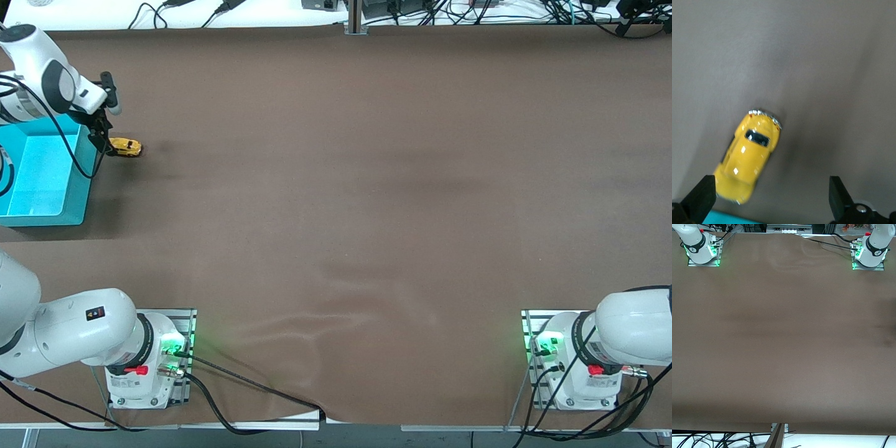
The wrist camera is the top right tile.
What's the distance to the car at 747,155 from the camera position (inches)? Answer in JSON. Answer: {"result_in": 7}
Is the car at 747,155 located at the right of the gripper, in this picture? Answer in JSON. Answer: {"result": false}
